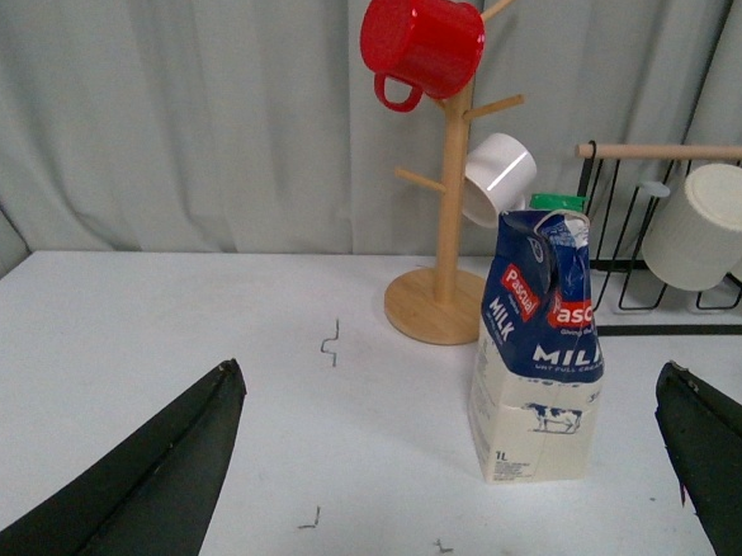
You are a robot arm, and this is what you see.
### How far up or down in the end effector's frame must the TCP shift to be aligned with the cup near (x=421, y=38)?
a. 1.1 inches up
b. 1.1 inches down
a

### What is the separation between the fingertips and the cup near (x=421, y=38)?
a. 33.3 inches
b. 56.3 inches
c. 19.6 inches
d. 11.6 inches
d

